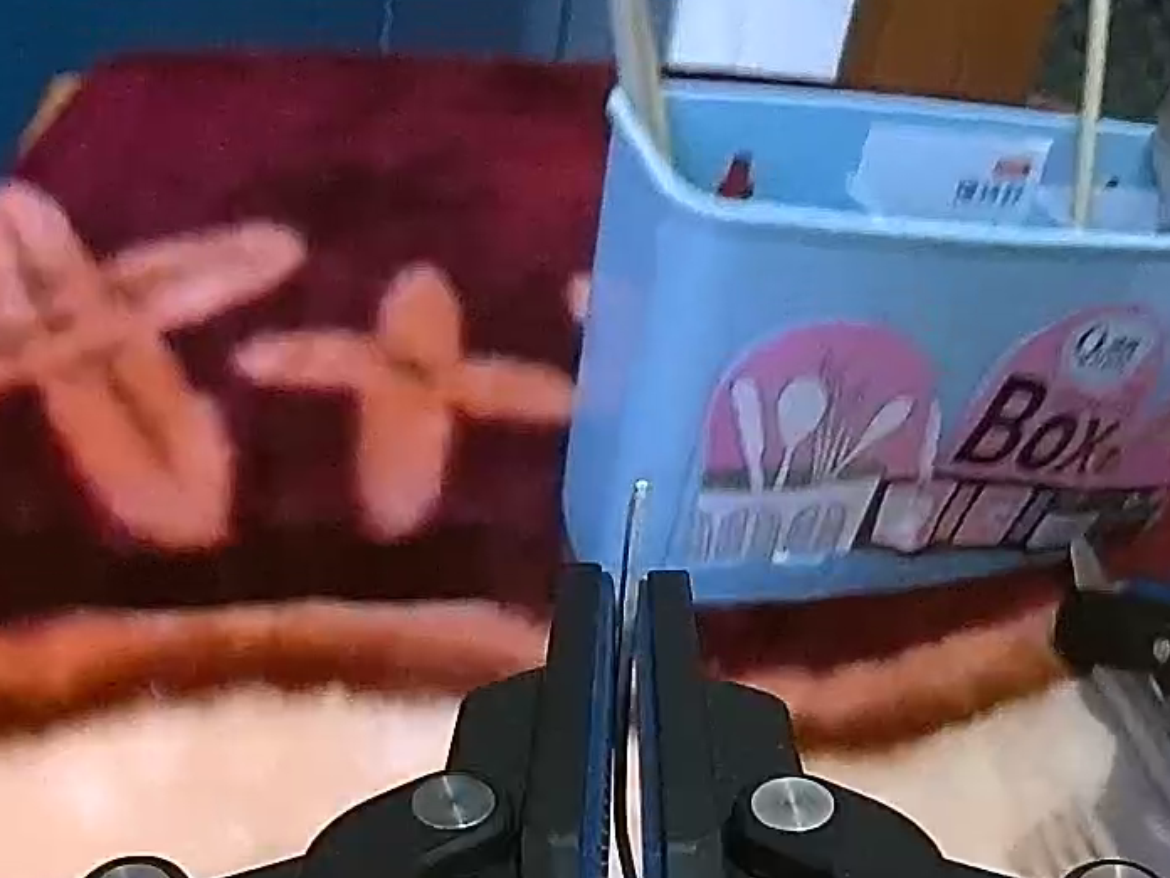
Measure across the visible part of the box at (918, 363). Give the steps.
Real span ≈ 12.4 cm
Edge pixels: (895, 586), (947, 102)
Apparent span = √((947 − 895)² + (586 − 102)²) = 487 px
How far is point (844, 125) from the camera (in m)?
0.248
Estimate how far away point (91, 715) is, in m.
0.185
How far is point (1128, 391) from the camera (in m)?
0.240
